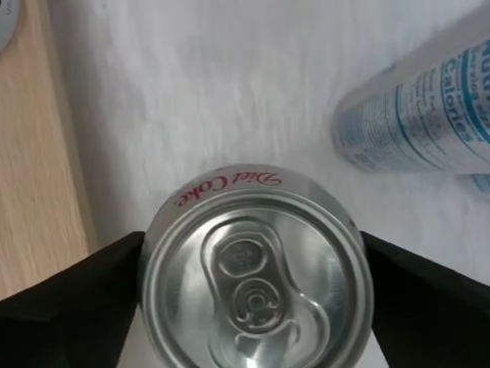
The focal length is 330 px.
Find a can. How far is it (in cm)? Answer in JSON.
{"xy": [255, 277], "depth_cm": 8.3}
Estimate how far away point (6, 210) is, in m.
0.160
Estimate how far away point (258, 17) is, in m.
0.197
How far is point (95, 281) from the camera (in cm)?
7.1
